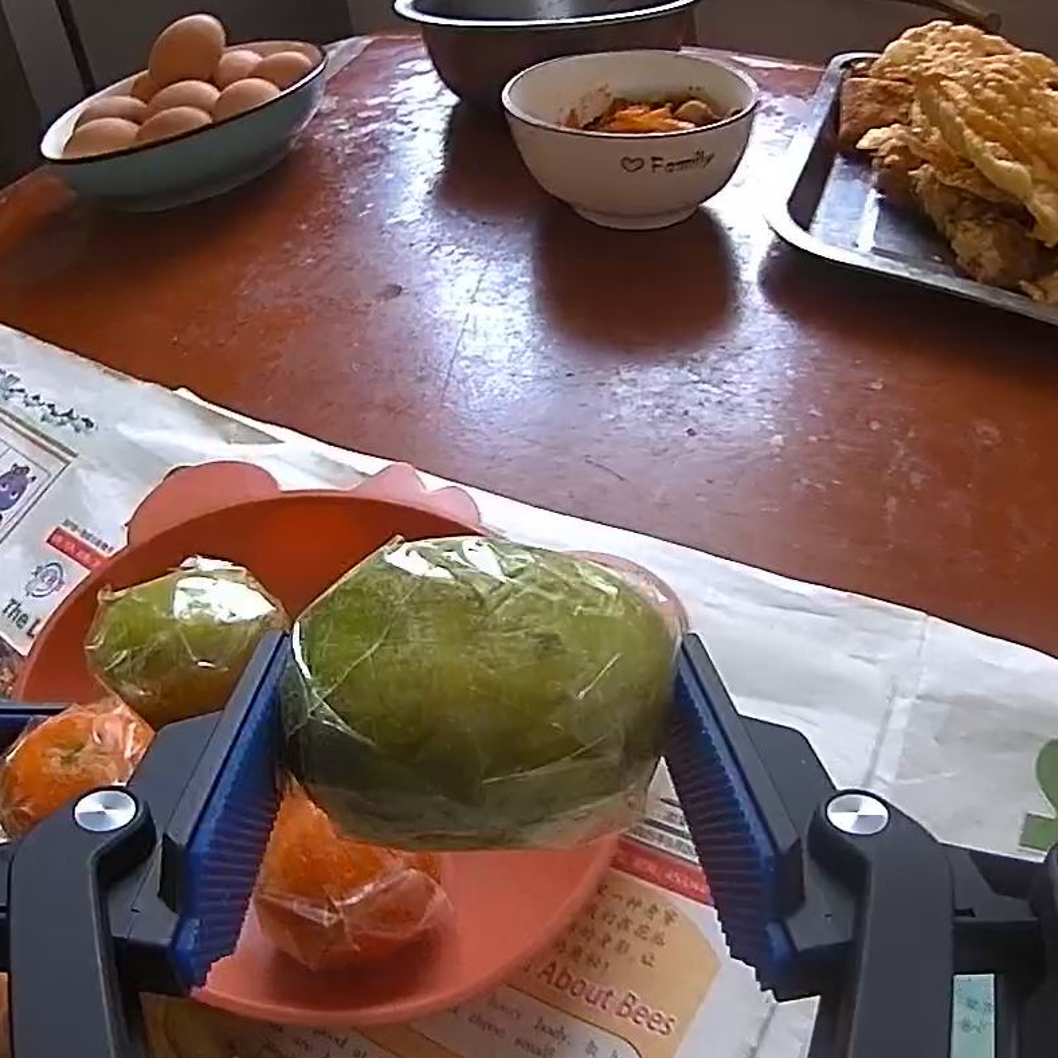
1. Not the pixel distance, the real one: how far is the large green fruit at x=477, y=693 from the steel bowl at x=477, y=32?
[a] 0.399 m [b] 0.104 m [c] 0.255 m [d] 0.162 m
a
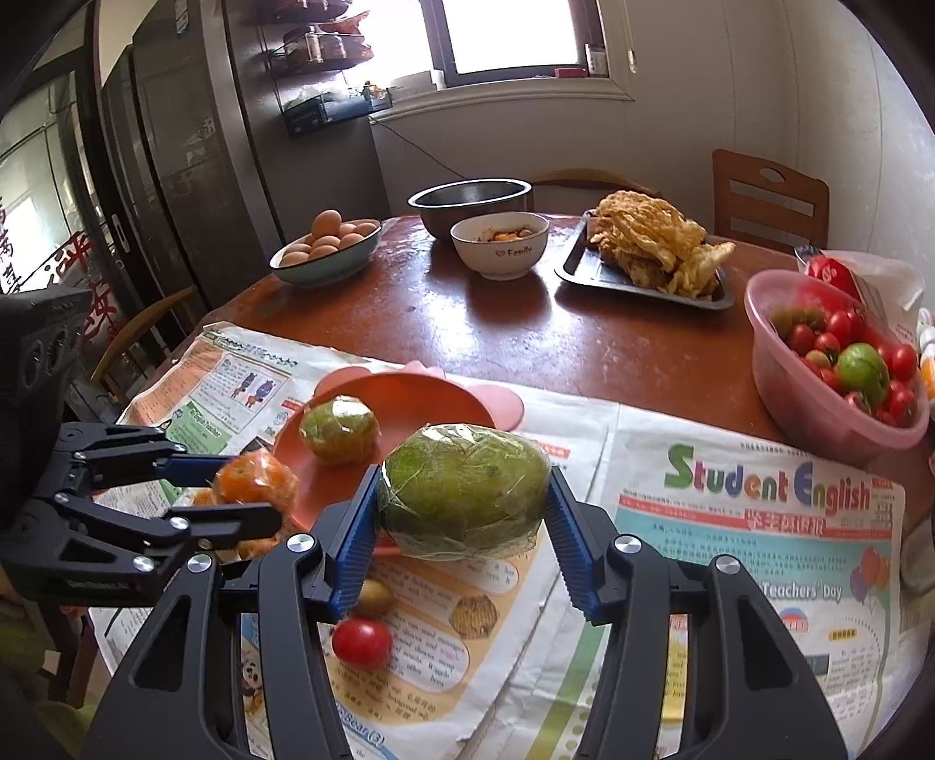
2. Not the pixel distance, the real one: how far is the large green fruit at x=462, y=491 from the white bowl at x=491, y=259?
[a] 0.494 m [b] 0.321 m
b
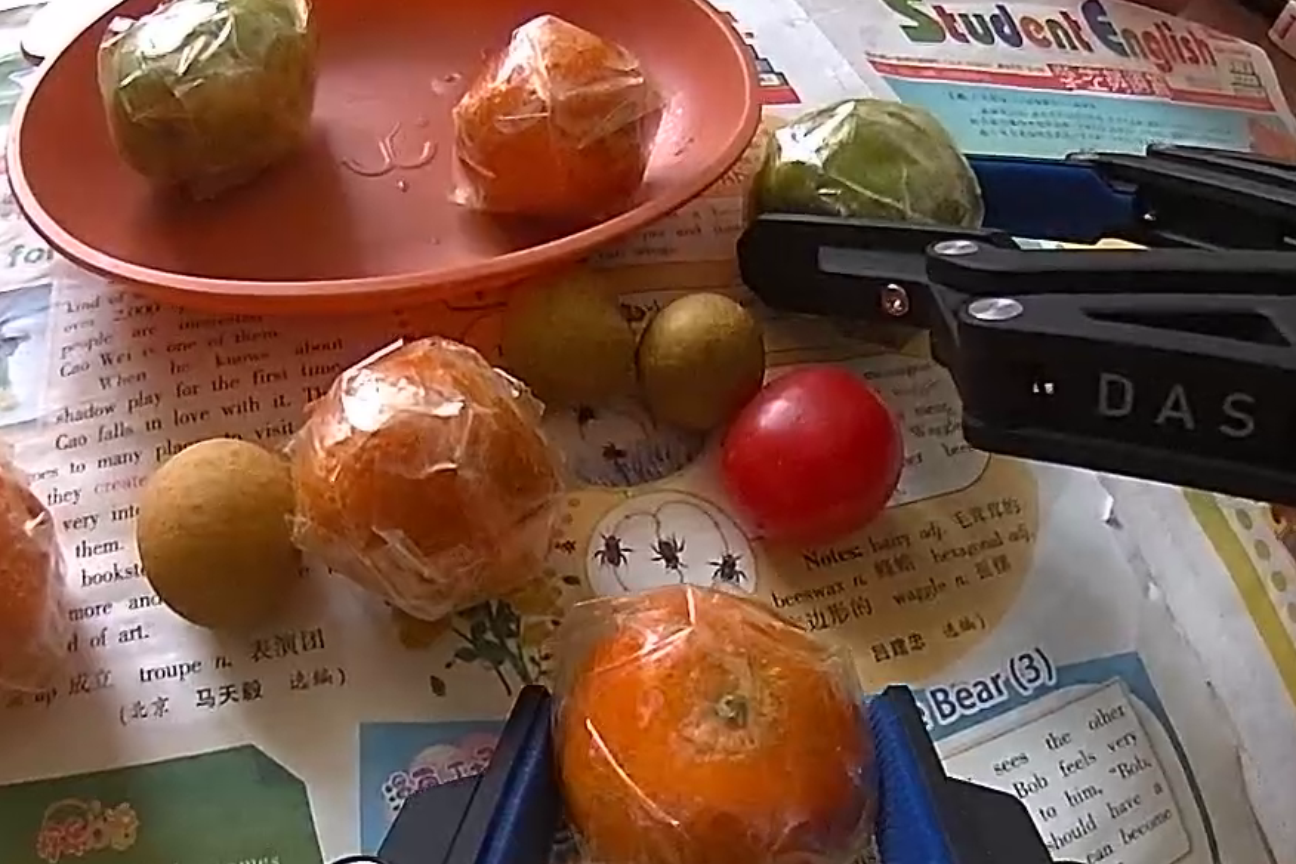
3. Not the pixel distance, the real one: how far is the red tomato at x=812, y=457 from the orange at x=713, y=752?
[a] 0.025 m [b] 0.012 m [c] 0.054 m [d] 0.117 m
c
